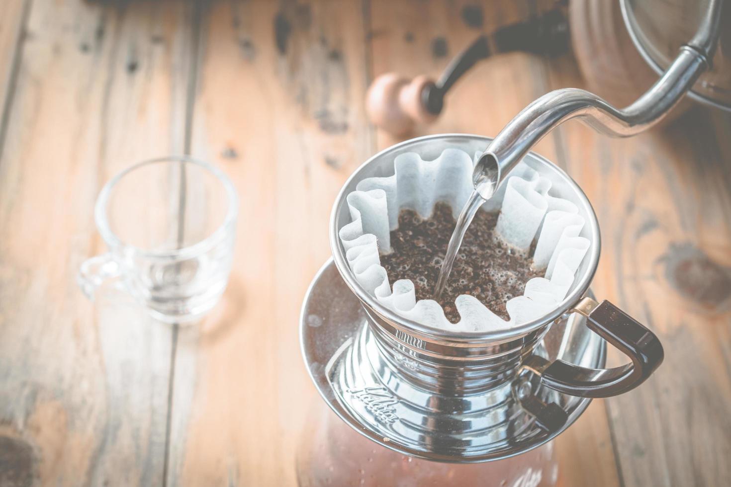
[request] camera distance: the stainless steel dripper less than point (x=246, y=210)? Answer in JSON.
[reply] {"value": true}
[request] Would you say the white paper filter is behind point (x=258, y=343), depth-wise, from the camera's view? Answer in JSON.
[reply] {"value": false}
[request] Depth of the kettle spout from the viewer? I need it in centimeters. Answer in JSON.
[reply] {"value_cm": 39.0}
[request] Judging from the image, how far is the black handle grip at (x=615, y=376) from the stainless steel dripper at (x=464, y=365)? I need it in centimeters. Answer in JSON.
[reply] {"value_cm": 5.3}
